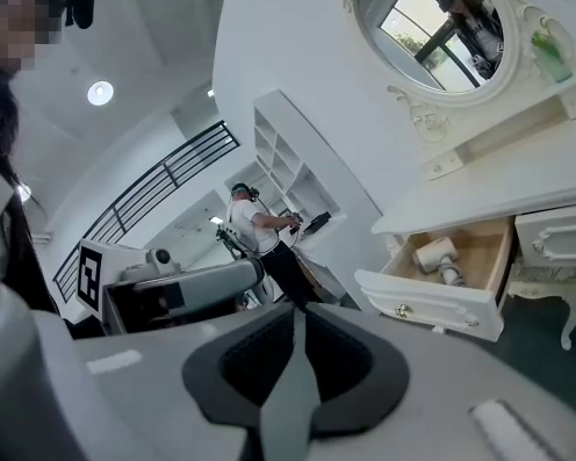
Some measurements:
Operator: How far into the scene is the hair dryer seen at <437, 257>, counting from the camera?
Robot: 35.3 cm
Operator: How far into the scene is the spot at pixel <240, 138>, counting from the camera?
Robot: 290.8 cm
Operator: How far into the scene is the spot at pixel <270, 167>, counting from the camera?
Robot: 181.4 cm
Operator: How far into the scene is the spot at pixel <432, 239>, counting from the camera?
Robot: 47.2 cm
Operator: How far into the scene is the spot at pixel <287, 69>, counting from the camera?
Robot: 87.6 cm
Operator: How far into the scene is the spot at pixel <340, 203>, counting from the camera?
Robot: 114.9 cm
